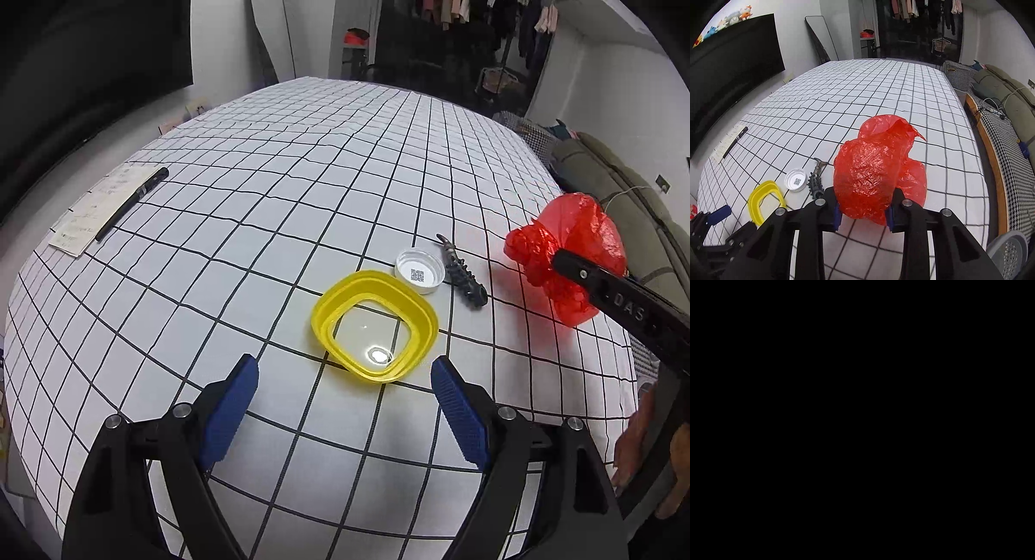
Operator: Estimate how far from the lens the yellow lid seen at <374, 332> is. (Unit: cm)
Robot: 17.5
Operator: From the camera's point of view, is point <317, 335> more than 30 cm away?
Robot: No
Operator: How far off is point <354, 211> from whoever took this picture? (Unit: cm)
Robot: 25.0
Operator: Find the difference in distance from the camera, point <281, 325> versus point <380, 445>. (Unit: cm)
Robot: 4.0
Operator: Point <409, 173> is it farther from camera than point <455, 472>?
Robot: Yes
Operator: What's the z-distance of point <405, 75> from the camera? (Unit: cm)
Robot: 256.8
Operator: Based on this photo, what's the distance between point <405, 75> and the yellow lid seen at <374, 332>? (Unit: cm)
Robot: 379.4
